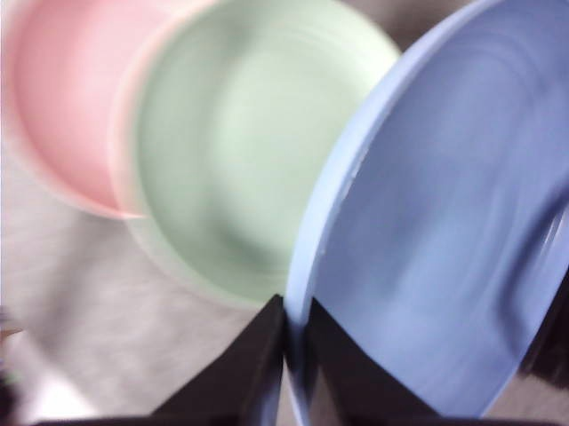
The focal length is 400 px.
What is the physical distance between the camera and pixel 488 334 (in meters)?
0.216

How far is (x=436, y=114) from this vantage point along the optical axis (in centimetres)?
15.9

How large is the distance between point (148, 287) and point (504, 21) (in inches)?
14.82

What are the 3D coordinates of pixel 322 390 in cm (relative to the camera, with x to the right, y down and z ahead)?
(0.6, 3.7, 8.3)

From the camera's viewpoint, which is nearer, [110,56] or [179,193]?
[179,193]

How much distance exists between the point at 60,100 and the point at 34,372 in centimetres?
33.7

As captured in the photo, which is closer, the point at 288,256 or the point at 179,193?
the point at 179,193

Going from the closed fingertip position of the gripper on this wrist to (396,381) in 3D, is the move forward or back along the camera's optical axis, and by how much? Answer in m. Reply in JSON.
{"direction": "back", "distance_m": 0.048}

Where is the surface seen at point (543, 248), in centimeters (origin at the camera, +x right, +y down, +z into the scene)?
(14.0, 2.0, 22.4)

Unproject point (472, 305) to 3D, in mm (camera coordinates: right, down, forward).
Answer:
(95, 49, 211)

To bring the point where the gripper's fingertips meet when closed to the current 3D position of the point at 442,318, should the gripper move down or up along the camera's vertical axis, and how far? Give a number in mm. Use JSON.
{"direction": "down", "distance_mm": 24}

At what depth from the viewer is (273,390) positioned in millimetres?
95

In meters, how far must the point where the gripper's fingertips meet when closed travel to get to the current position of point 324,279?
0.031

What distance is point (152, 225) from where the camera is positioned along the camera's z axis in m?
0.239

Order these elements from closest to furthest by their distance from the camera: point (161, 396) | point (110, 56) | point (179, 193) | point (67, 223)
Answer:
point (179, 193) < point (110, 56) < point (161, 396) < point (67, 223)

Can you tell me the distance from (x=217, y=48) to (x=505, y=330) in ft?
0.750

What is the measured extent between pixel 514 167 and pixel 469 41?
0.076 metres

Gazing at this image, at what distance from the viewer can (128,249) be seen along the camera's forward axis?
0.433 m

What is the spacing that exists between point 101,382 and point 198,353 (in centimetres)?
13.5

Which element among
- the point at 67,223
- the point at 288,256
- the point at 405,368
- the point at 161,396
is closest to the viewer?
the point at 405,368

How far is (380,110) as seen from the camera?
0.112 meters

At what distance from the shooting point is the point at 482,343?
21.5 centimetres

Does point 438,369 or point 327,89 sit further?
point 327,89

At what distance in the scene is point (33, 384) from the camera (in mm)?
475

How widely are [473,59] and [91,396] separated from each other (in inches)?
18.45

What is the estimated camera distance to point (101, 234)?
457mm

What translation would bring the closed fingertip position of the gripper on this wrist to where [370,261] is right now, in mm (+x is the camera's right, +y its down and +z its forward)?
(32, -9, 44)
